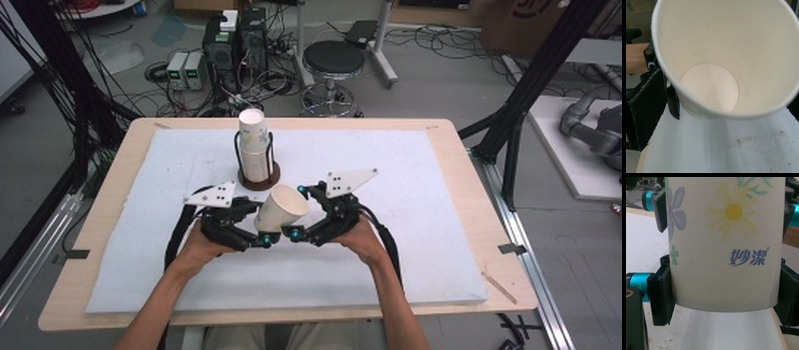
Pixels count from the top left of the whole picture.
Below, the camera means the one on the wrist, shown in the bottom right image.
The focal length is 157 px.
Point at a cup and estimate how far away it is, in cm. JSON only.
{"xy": [723, 242], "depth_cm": 6.8}
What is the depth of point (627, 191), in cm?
317.8
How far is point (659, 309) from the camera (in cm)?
7.7
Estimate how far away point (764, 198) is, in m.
0.066
